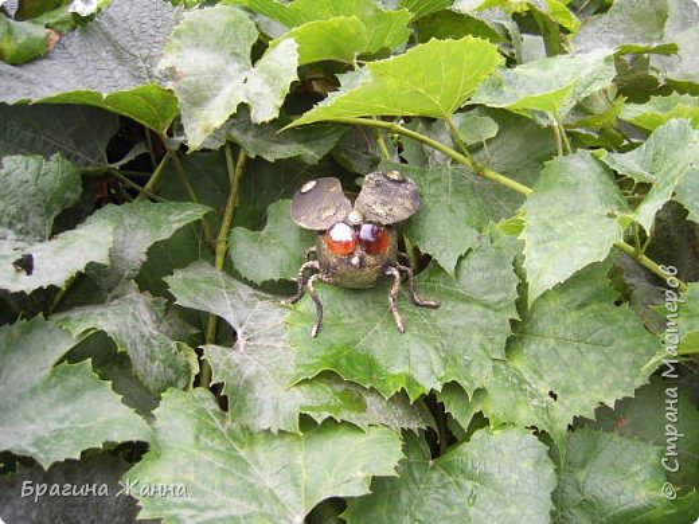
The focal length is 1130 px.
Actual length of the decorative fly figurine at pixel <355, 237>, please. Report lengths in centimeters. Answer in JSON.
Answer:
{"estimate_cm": 8.0}
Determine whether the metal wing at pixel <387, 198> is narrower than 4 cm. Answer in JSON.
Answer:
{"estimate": true}
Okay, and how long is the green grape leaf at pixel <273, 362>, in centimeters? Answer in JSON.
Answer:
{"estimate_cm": 13.4}
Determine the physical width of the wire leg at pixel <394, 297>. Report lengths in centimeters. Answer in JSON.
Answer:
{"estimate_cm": 0.4}
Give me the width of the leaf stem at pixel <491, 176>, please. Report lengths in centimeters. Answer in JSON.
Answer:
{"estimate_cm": 0.5}
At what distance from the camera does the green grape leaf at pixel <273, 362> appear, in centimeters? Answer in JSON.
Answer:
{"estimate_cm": 51.9}
